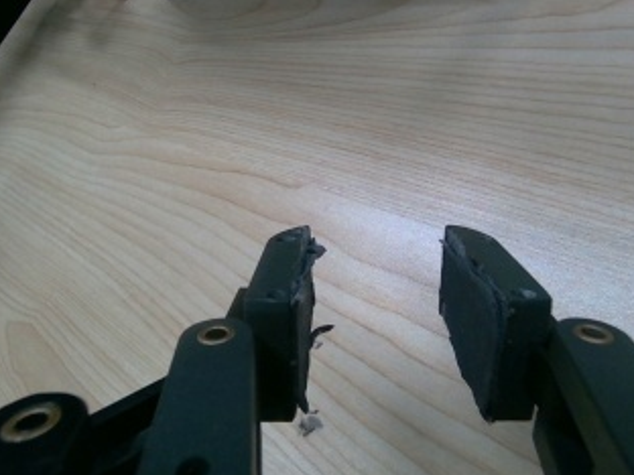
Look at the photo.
camera depth of point column 584, row 220	0.12 m
camera depth of point column 409, row 70	0.17 m
camera depth of point column 628, row 118	0.12 m
camera depth of point column 330, row 155	0.18 m
